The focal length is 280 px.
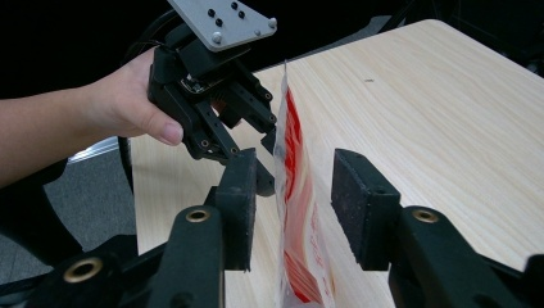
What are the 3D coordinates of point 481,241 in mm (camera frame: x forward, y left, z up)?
(274, -210, -87)

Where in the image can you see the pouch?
[298,193]

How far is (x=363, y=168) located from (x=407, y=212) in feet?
0.068

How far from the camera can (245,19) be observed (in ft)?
0.642

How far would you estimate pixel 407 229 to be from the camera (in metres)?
0.068

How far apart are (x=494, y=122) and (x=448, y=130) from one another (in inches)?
2.43

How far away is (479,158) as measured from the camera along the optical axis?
0.332 m

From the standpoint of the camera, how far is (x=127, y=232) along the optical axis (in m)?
0.991

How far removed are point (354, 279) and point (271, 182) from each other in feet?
0.454

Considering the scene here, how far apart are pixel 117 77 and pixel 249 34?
115 millimetres

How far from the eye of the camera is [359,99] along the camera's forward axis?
1.353 feet

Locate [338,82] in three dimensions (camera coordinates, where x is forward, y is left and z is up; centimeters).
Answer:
(44.0, -10.6, 11.4)

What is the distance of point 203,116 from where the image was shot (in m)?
0.204

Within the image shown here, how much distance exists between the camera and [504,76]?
1.347 ft

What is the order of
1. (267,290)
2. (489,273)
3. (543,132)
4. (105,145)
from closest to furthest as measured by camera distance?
1. (489,273)
2. (267,290)
3. (543,132)
4. (105,145)

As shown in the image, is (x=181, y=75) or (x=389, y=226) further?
(x=181, y=75)

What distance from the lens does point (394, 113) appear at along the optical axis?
389 millimetres

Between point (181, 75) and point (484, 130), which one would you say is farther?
point (484, 130)
